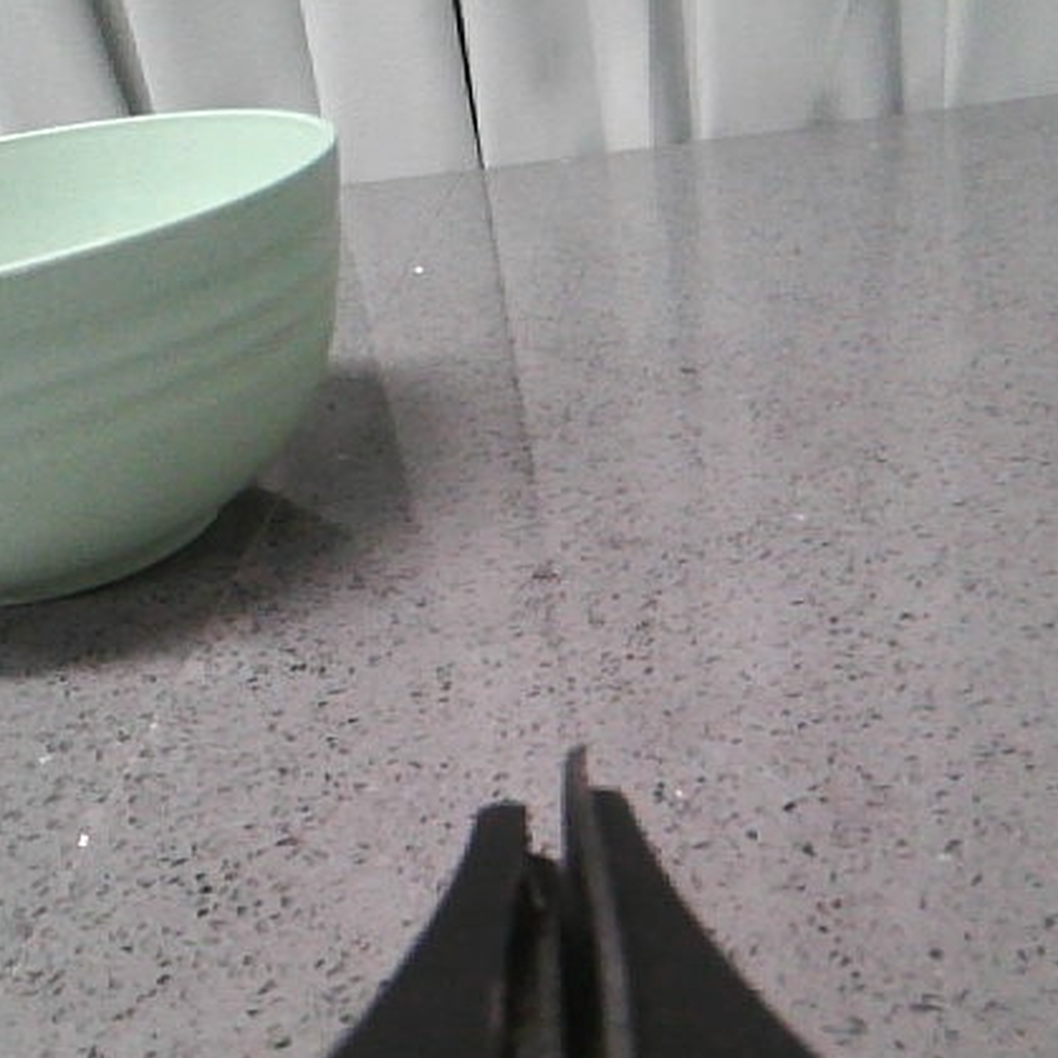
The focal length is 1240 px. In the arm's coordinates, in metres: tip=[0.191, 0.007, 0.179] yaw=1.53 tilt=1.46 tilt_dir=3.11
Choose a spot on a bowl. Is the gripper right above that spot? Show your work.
Bowl: at (26, 349)
Where the gripper would land: below the picture
Offset right in the picture ≈ -0.103 m
Offset up in the picture ≈ 0.155 m
Picture right, in the arm's axes = (cos(yaw), sin(yaw)) = (cos(1.53), sin(1.53)) = (0.041, 0.999)
Picture up, in the arm's axes = (-sin(yaw), cos(yaw)) = (-0.999, 0.041)
Move = offset right × picture right + offset up × picture up = -0.103 × (0.041, 0.999) + 0.155 × (-0.999, 0.041) = (-0.159, -0.097) m
Goal = tip + move = (0.191, 0.007) + (-0.159, -0.097) = (0.032, -0.090) m
Length of the move = √((-0.159)² + (-0.097)²) = 0.186 m
Lined up (within 0.02 m)? 0.186 ≥ 0.02, so no
